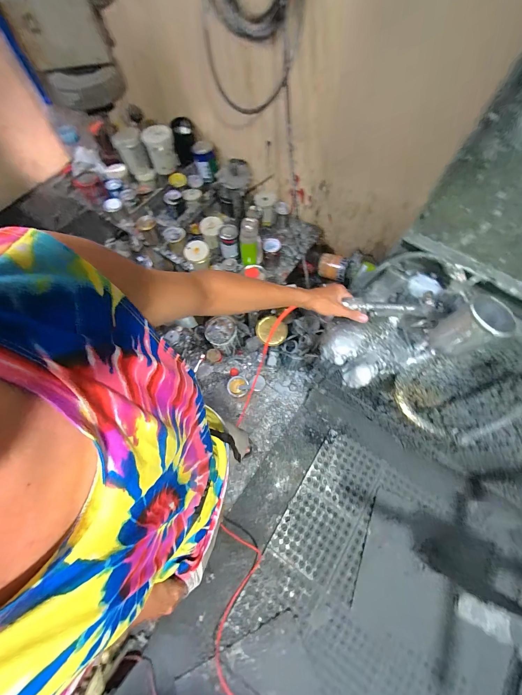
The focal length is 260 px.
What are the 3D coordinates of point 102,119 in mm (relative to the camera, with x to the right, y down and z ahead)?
(-683, -984, 1129)

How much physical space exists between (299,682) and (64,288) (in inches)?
64.19

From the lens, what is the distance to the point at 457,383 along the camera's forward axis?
69.9 cm

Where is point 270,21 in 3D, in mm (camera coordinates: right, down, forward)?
(28, -948, 760)

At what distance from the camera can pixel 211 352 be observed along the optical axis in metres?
1.444

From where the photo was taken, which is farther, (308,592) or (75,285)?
(308,592)

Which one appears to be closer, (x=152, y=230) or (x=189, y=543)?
(x=189, y=543)

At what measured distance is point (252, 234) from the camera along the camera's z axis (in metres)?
0.974

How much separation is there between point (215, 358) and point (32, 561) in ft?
4.325

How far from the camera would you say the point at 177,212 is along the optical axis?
45.53 inches

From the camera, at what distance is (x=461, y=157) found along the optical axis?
15.35 inches

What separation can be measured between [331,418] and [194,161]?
1.449 m

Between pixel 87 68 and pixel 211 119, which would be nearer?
pixel 87 68

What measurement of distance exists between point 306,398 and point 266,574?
0.815 meters

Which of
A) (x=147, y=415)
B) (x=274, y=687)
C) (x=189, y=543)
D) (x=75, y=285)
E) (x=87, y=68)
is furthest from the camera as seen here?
(x=274, y=687)

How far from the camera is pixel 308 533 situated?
4.014ft

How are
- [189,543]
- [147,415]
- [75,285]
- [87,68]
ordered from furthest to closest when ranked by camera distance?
1. [87,68]
2. [189,543]
3. [147,415]
4. [75,285]

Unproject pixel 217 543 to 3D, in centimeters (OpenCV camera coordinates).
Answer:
(-19.9, 90.0, 119.8)

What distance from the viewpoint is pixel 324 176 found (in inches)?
41.01

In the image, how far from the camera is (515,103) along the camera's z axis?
32.2cm

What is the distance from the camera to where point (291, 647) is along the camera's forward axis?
1063 mm

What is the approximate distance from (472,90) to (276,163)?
67.4 cm

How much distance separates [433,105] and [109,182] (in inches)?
50.11
